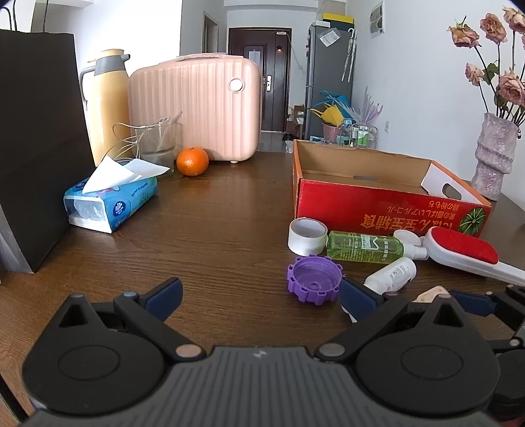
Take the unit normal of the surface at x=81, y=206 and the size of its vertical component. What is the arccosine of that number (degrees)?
88

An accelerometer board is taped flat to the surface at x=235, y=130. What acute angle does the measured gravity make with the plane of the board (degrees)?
1

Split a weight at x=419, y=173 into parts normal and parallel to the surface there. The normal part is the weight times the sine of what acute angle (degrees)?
2

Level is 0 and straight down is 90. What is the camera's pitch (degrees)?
30

